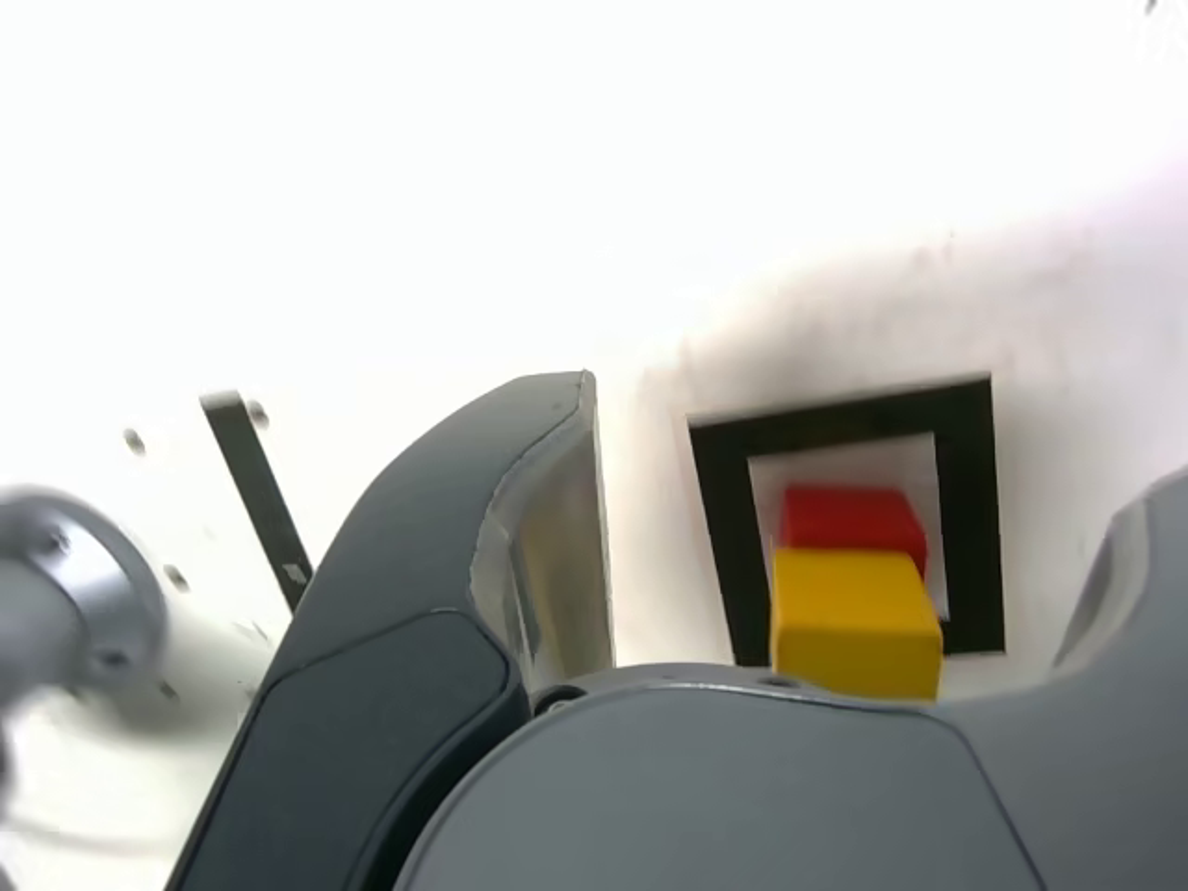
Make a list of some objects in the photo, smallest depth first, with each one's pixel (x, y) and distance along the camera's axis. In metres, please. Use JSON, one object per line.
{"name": "yellow cube", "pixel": [851, 622], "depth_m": 0.189}
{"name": "red cube", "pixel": [812, 516], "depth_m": 0.234}

